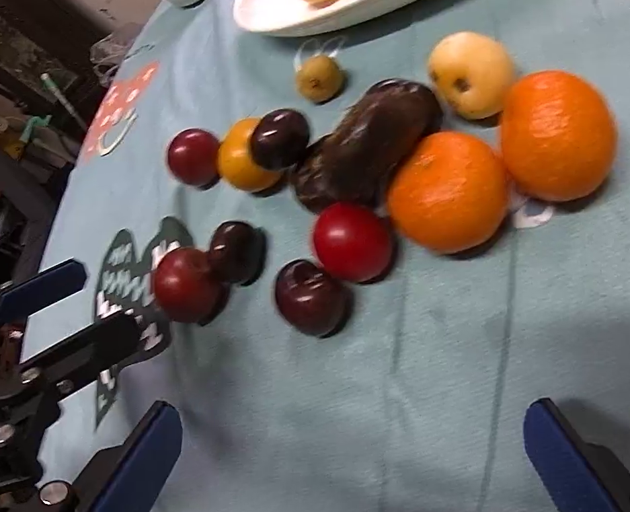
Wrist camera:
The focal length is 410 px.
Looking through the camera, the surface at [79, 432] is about 271 millimetres away.
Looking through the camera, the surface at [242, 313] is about 204 millimetres away.
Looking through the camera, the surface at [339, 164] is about 137 millimetres away.
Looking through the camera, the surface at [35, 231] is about 1817 millimetres away.
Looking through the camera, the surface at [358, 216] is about 155 millimetres away.
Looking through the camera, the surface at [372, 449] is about 140 millimetres away.
